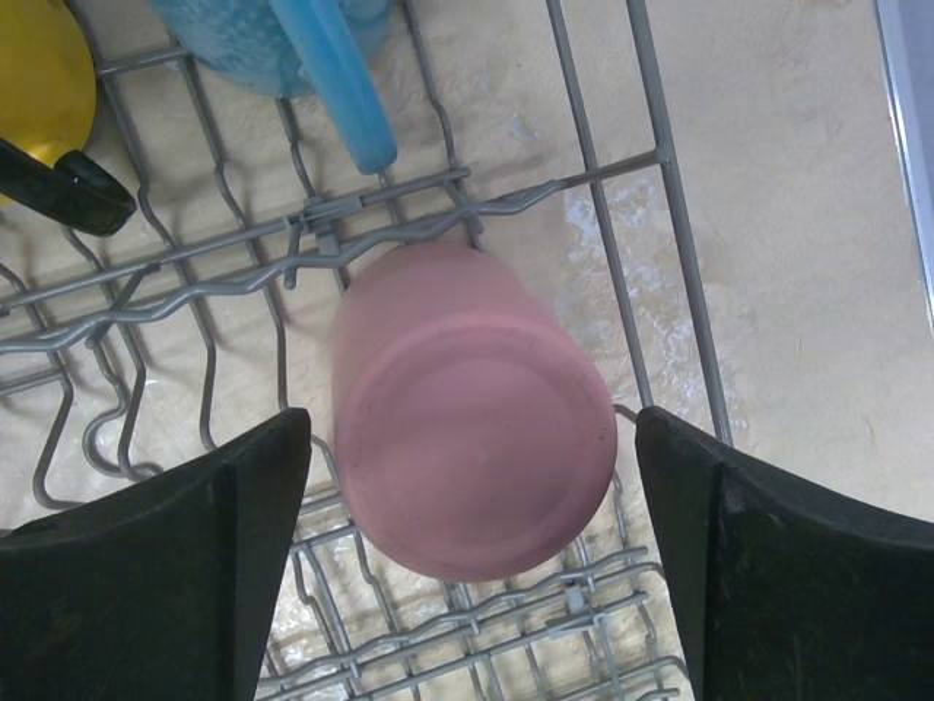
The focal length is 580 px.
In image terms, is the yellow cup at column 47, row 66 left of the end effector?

Yes.

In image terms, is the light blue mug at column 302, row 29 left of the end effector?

Yes.

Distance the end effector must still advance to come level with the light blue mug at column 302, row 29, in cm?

Looking down the gripper's axis, the fingertips are behind the light blue mug at column 302, row 29 by 6.8 centimetres.

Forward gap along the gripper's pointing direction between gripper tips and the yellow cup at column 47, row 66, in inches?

The forward distance from the fingertips along the tool axis to the yellow cup at column 47, row 66 is 3.9 inches.

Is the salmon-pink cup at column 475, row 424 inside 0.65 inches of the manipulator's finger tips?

No.

